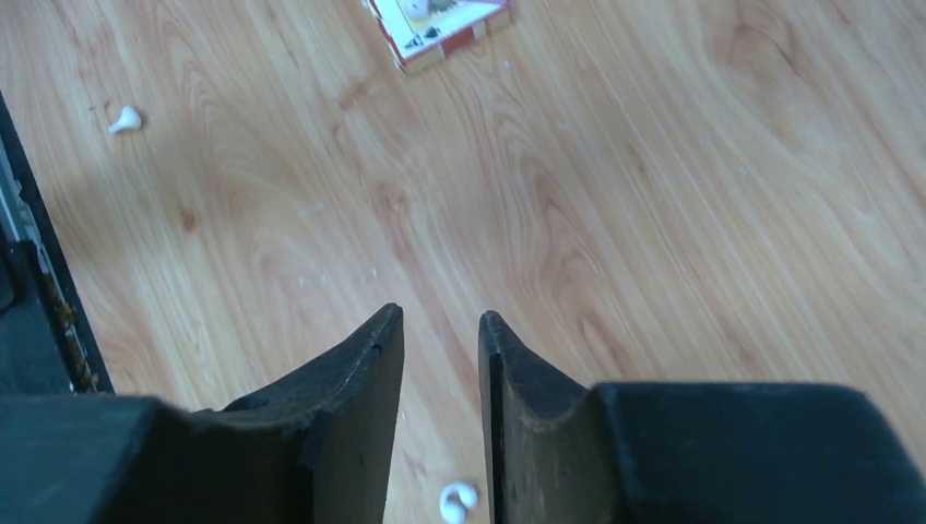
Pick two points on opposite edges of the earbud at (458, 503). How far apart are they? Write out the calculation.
Actual size ≈ 2.6 cm
Edges: (440, 503), (477, 503)
Size in the image = 477 − 440 = 37 px
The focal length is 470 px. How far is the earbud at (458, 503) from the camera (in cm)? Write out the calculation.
Depth = focal length × actual size / size in the image = 470 × 2.6 / 37 = 33.0 cm
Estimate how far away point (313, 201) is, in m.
0.362
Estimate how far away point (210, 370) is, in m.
0.365
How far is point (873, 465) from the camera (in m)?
0.031
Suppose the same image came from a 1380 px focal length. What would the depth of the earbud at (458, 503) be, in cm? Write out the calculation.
Depth = focal length × actual size / size in the image = 1380 × 2.6 / 37 = 97.0 cm
